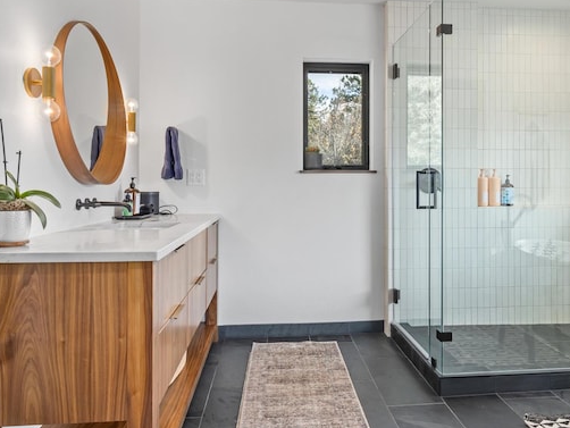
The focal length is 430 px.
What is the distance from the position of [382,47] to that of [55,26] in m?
2.21

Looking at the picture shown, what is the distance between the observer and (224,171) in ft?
10.6

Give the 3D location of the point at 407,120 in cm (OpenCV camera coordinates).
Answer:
(87, -66, 300)

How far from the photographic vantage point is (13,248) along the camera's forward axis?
149cm

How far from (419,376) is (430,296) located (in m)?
0.47

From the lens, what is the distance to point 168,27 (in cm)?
320

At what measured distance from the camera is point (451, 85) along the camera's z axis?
98.8 inches

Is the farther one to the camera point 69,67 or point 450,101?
point 450,101

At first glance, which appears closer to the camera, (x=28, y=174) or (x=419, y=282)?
(x=28, y=174)

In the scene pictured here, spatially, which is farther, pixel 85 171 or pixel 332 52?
pixel 332 52

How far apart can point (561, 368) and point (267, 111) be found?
2484 mm

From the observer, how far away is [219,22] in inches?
126

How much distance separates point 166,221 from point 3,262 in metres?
1.14

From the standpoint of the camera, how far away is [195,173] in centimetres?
323

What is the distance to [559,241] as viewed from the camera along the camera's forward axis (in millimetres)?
2585

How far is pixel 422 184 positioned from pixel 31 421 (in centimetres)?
228

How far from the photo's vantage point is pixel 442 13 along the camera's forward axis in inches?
95.0

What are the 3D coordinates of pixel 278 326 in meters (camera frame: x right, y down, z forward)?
(-0.04, 0.84, 3.29)

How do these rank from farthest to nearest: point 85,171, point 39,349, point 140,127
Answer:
point 140,127 → point 85,171 → point 39,349

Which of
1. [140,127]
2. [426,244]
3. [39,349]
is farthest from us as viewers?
[140,127]

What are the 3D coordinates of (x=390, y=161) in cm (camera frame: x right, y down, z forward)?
(80, -40, 321)

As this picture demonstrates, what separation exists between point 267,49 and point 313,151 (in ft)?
2.73

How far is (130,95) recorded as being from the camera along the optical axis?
9.83 feet
